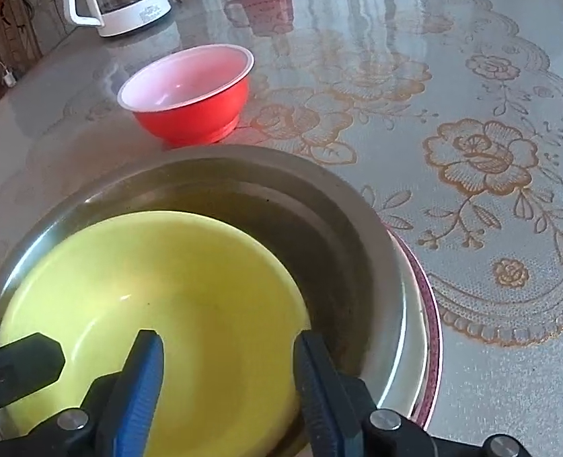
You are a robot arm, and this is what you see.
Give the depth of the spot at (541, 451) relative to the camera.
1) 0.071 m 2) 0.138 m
2
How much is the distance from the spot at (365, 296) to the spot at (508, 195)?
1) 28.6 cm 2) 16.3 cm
2
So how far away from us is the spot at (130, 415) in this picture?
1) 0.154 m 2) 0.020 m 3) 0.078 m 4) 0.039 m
3
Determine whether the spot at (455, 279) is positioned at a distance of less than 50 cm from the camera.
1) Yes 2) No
1
